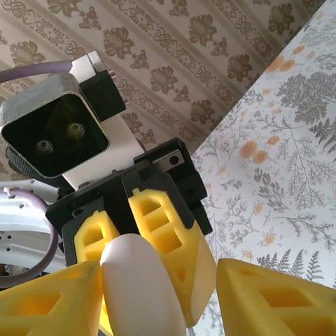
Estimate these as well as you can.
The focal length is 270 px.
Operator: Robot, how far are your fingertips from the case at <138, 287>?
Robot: It measures 1.2 cm.
